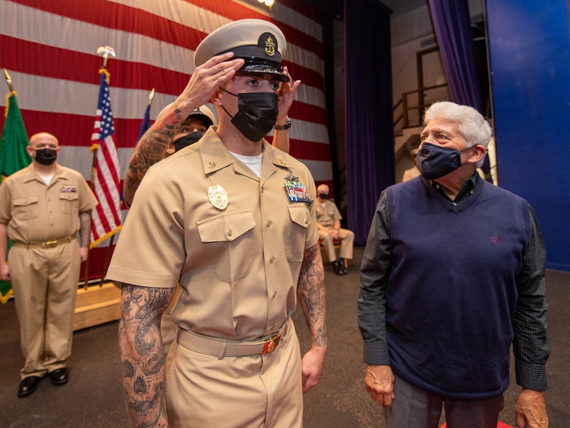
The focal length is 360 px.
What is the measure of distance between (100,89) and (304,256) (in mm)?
3138

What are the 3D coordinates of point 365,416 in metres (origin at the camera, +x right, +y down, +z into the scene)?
(0.44, 1.11, 1.95)

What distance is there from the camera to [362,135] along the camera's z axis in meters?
7.55

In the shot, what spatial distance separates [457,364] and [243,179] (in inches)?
33.4

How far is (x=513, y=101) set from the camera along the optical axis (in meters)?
4.70

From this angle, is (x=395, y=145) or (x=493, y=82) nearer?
(x=493, y=82)

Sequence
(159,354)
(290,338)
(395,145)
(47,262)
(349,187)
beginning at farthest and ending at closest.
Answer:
(395,145) > (349,187) > (47,262) > (290,338) > (159,354)

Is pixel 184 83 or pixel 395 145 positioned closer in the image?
pixel 184 83

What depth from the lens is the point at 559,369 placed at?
7.64 feet

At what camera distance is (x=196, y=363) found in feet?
2.83

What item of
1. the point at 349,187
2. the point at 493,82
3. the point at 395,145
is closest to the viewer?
the point at 493,82

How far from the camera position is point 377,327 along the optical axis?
1215mm

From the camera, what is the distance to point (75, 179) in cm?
270

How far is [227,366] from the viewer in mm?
875

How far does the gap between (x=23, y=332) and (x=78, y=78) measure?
3350mm

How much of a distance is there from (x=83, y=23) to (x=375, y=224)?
496 centimetres

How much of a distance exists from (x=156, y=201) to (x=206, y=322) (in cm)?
31

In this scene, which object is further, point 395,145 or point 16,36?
point 395,145

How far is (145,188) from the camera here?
809mm

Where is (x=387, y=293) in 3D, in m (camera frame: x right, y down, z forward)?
(0.36, 0.28, 1.25)

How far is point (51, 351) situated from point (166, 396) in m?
2.08

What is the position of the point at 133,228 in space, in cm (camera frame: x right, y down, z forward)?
(-34, 3, 80)

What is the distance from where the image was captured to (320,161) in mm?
7708
